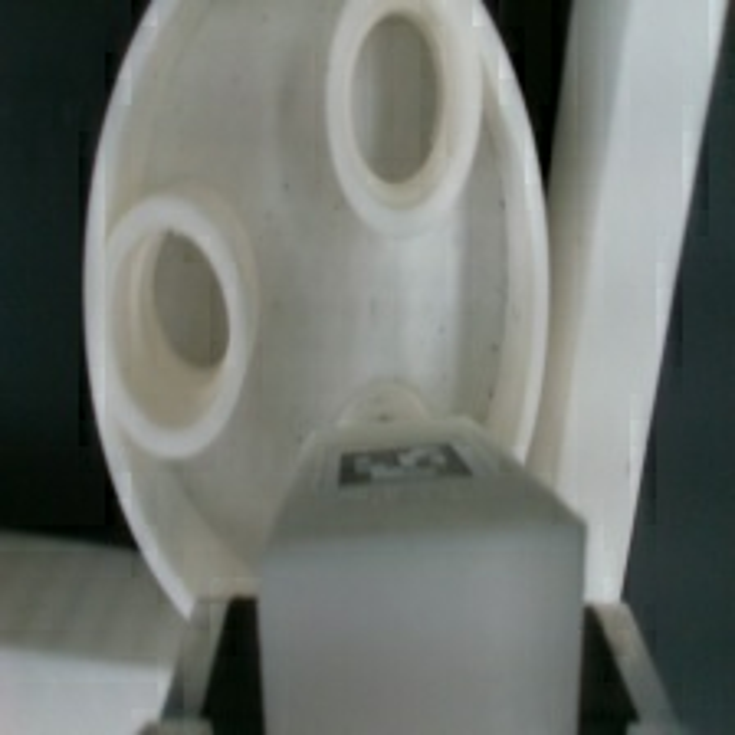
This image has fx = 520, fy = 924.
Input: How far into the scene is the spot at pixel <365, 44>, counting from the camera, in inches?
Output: 5.0 in
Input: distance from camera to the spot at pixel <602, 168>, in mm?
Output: 111 mm
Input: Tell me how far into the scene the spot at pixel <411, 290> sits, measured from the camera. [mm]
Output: 137 mm
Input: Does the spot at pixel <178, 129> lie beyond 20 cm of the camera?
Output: No
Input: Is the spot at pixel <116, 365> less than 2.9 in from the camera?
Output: No
